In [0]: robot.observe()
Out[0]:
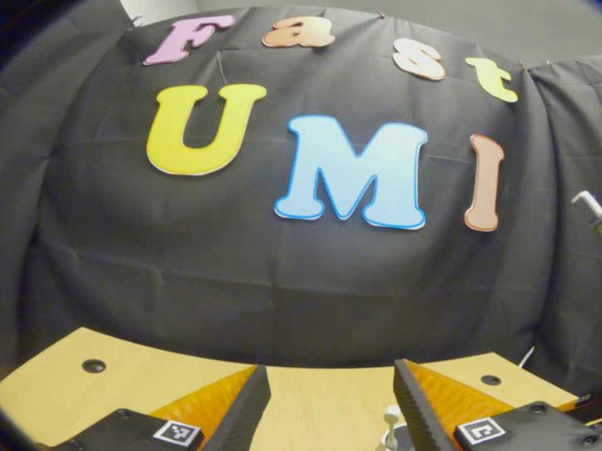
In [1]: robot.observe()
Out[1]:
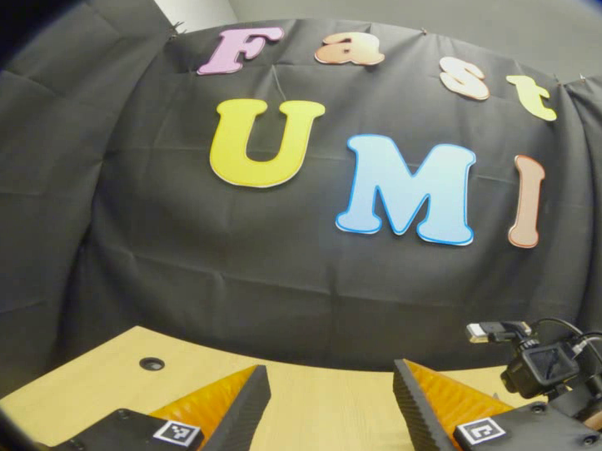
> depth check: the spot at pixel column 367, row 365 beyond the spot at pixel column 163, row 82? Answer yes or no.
No.
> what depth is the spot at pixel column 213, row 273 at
~73.1 cm.
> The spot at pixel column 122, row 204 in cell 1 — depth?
~79.8 cm.
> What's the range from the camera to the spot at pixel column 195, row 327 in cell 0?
~63.2 cm.
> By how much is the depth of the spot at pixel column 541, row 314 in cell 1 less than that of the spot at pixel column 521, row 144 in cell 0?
12.5 cm.
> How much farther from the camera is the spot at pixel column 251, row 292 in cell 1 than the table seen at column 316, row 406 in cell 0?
32.5 cm.
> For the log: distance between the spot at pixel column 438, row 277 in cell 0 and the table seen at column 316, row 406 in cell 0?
~50.4 cm.
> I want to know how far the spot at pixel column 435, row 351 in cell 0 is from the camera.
~64.2 cm.
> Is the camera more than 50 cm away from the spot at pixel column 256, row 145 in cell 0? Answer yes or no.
Yes.
